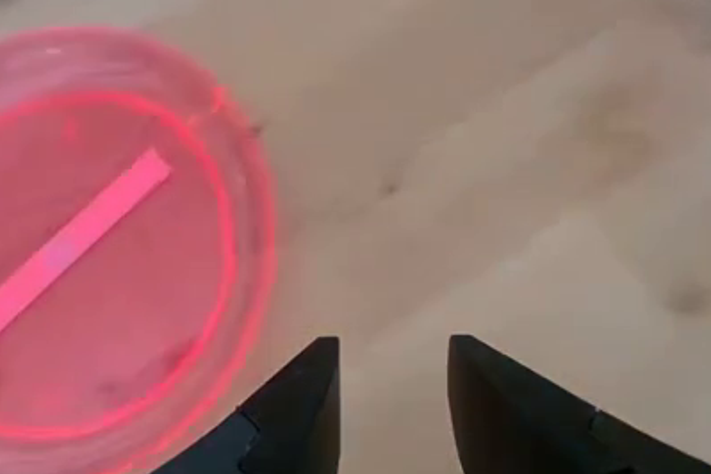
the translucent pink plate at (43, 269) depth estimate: 0.187m
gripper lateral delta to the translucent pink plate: 0.106m left
